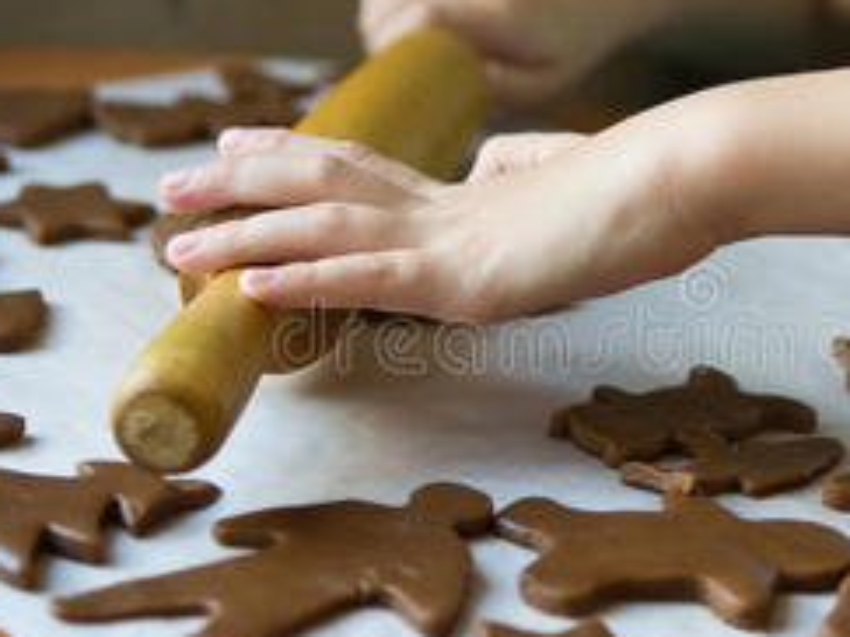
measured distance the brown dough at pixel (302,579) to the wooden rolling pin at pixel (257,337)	0.087 m
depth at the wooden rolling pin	0.627 m
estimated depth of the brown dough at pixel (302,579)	0.569 m
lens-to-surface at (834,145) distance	0.642 m
